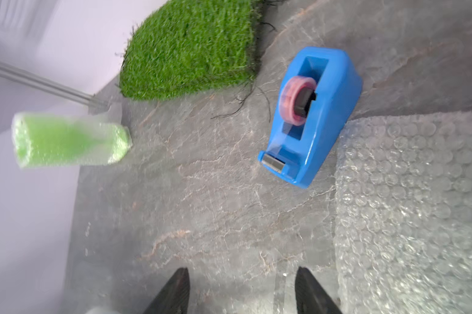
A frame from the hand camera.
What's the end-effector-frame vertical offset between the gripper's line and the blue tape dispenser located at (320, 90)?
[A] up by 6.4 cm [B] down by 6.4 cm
[A]
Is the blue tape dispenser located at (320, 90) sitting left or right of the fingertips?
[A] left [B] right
[B]
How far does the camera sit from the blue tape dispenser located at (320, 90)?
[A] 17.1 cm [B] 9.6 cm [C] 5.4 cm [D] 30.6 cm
[A]
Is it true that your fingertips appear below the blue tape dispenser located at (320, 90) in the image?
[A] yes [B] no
[A]
